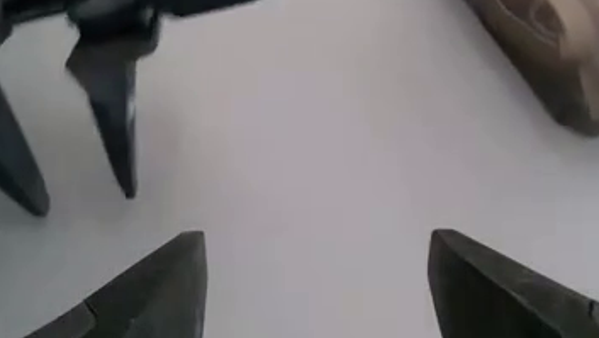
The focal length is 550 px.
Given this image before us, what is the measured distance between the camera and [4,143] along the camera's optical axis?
0.670ft

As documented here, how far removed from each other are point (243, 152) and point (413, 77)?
11.9cm

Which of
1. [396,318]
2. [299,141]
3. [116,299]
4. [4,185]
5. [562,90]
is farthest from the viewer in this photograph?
[562,90]

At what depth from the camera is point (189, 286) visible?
0.087m

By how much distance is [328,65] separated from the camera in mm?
321

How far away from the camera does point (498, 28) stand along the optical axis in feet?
1.195

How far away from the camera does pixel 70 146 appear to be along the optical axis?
10.10 inches

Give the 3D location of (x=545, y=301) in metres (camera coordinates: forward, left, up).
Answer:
(0.078, -0.034, -0.018)

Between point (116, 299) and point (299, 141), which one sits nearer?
point (116, 299)

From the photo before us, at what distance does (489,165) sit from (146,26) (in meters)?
0.206

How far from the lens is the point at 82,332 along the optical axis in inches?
2.56

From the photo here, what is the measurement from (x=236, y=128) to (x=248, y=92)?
2.5cm

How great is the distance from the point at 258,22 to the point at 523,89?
6.63 inches

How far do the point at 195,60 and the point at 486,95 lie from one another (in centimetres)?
17.4

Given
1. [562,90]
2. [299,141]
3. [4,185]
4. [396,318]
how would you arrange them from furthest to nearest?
[562,90] → [299,141] → [396,318] → [4,185]

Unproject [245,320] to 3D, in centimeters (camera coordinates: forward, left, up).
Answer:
(23.6, 2.3, -6.4)

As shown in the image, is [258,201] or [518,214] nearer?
[258,201]

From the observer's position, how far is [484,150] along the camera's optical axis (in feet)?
1.039

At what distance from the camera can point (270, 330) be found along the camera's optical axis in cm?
23.6

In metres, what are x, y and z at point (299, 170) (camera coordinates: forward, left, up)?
(0.280, 0.000, -0.001)

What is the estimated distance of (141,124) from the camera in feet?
0.892

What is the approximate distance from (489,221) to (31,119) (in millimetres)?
234

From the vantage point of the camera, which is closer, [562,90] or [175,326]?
[175,326]
